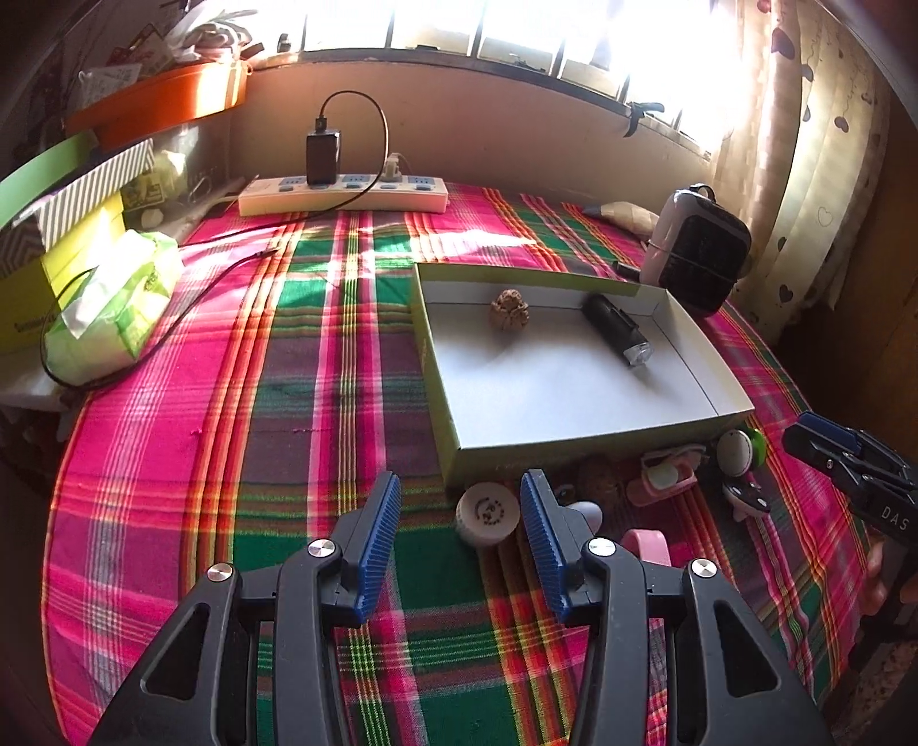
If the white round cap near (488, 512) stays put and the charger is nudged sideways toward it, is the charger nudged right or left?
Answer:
right
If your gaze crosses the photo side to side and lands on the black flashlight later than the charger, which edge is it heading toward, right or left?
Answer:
right
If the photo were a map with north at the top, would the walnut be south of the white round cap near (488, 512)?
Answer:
no
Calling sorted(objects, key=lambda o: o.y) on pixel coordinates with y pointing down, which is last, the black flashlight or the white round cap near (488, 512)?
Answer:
the white round cap
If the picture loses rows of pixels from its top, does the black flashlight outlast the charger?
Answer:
yes
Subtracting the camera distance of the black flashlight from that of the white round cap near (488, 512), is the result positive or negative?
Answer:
negative
